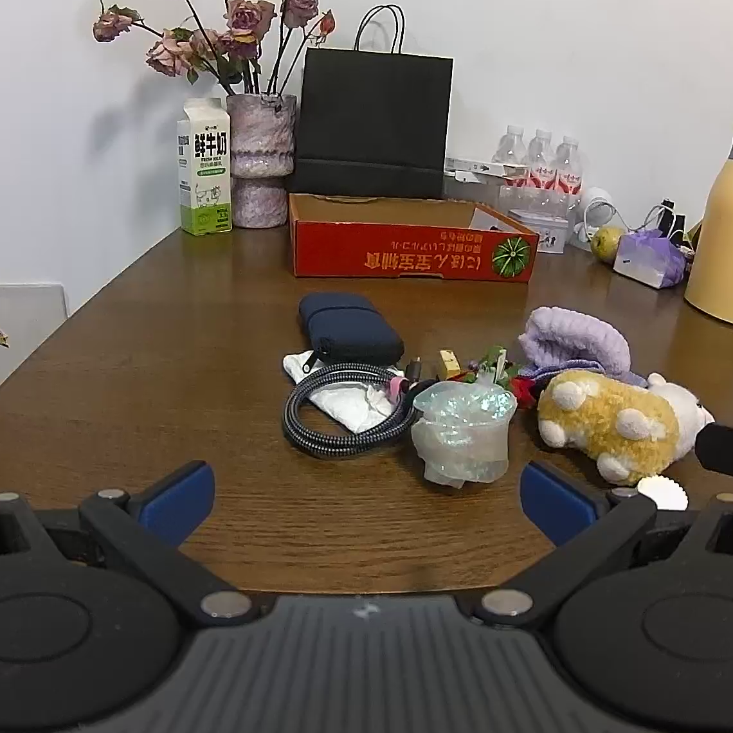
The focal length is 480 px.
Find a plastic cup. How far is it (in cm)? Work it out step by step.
Pixel: (461, 433)
Edges: (458, 383), (473, 482)
Size in pixels = √((473 − 458)² + (482 − 383)²) = 100 px
Actual size ≈ 5.6 cm
Depth = focal length × actual size / size in pixels = 480 × 5.6 / 100 = 26.9 cm
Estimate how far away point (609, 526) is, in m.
0.078
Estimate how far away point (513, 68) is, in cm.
79.8
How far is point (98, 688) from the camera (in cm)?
3.7
